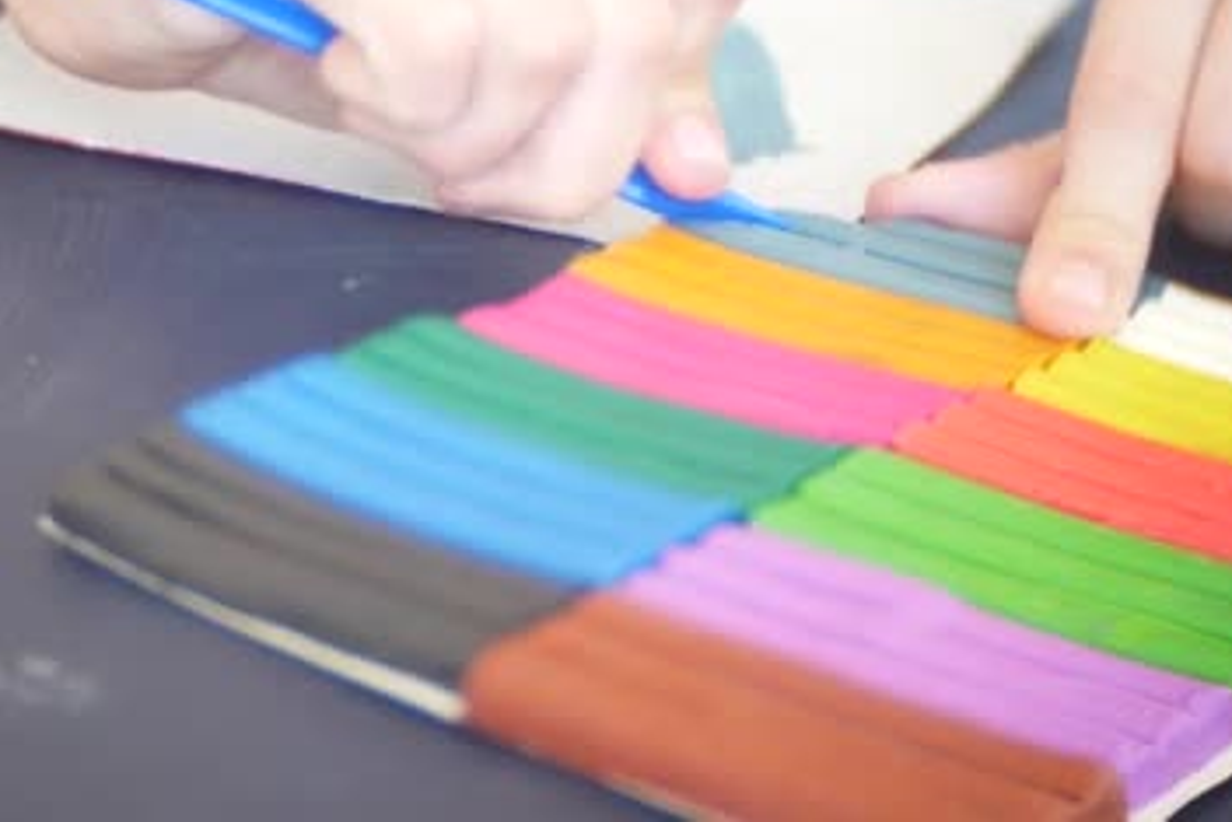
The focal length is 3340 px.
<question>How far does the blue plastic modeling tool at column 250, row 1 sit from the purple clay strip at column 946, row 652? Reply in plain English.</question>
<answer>Close to 134 millimetres.</answer>
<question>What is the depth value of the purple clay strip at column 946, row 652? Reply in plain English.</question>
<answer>Maybe 352 millimetres.</answer>
